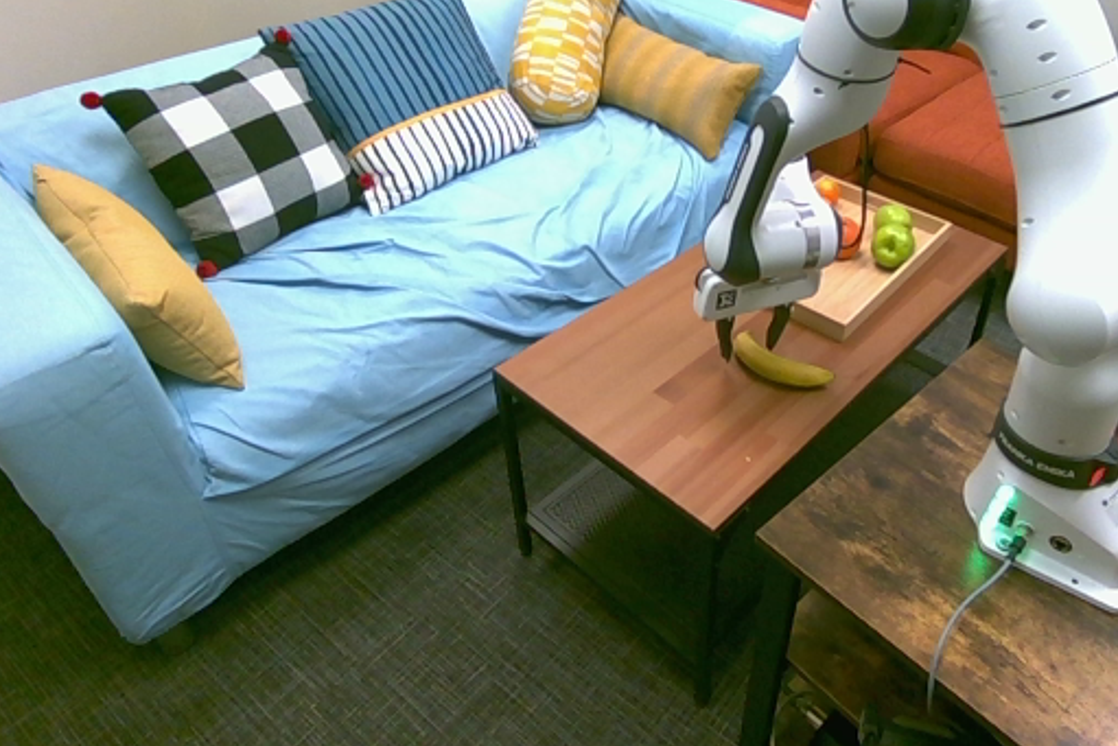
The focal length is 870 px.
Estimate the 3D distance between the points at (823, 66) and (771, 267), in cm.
25.3
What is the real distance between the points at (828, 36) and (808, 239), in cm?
26.3
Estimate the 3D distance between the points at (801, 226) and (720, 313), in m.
0.23
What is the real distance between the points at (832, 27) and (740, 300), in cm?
45.7
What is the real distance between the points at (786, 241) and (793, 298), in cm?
24.9
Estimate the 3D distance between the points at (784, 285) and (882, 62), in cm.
43.3
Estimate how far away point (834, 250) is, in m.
1.12
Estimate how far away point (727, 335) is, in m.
1.30
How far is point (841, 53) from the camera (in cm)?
93.5
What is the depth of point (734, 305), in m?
1.26
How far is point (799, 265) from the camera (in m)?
1.10
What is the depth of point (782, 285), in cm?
128.2
